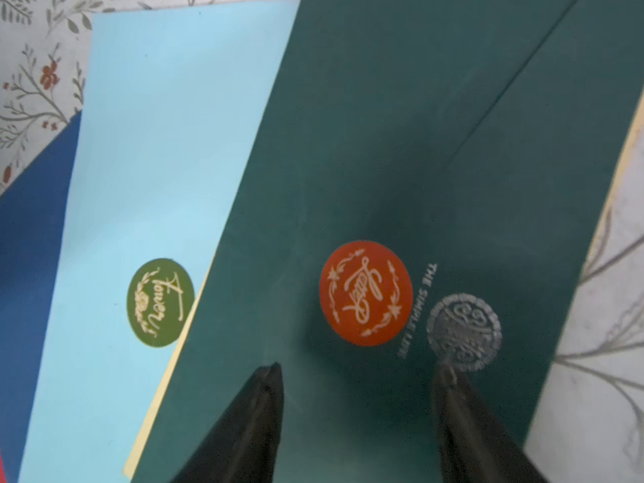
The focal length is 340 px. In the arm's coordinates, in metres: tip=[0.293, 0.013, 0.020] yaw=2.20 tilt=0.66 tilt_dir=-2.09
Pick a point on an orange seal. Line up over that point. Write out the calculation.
Orange seal: at (365, 293)
Where the gripper would land: (370, 373)
Gap right in the picture ≈ -0.002 m
Gap up in the picture ≈ 0.023 m
Picture right, in the arm's axes = (cos(yaw), sin(yaw)) = (cos(2.20), sin(2.20)) = (-0.589, 0.808)
Picture up, in the arm's axes = (-sin(yaw), cos(yaw)) = (-0.808, -0.589)
Move = gap right × picture right + gap up × picture up = -0.002 × (-0.589, 0.808) + 0.023 × (-0.808, -0.589) = (-0.017, -0.015) m
Goal = tip + move = (0.293, 0.013) + (-0.017, -0.015) = (0.276, -0.002) m
Distance to move = √((-0.017)² + (-0.015)²) = 0.023 m
Lined up already (within 0.02 m)? 0.023 ≥ 0.02, so no
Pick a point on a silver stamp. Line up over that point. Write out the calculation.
Silver stamp: at (463, 332)
Where the gripper would land: (370, 373)
Gap right in the picture ≈ 0.029 m
Gap up in the picture ≈ 0.014 m
Picture right, in the arm's axes = (cos(yaw), sin(yaw)) = (cos(2.20), sin(2.20)) = (-0.589, 0.808)
Picture up, in the arm's axes = (-sin(yaw), cos(yaw)) = (-0.808, -0.589)
Move = gap right × picture right + gap up × picture up = 0.029 × (-0.589, 0.808) + 0.014 × (-0.808, -0.589) = (-0.028, 0.015) m
Goal = tip + move = (0.293, 0.013) + (-0.028, 0.015) = (0.265, 0.028) m
Distance to move = √((-0.028)² + 0.015²) = 0.032 m
Lined up already (within 0.02 m)? 0.032 ≥ 0.02, so no
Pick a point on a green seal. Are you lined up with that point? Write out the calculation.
Green seal: at (160, 302)
Where the gripper would land: (370, 373)
Gap right in the picture ≈ -0.086 m
Gap up in the picture ≈ 0.016 m
Picture right, in the arm's axes = (cos(yaw), sin(yaw)) = (cos(2.20), sin(2.20)) = (-0.589, 0.808)
Picture up, in the arm's axes = (-sin(yaw), cos(yaw)) = (-0.808, -0.589)
Move = gap right × picture right + gap up × picture up = -0.086 × (-0.589, 0.808) + 0.016 × (-0.808, -0.589) = (0.038, -0.079) m
Goal = tip + move = (0.293, 0.013) + (0.038, -0.079) = (0.331, -0.066) m
Distance to move = √(0.038² + (-0.079)²) = 0.088 m
Lined up (within 0.02 m)? 0.088 ≥ 0.02, so no
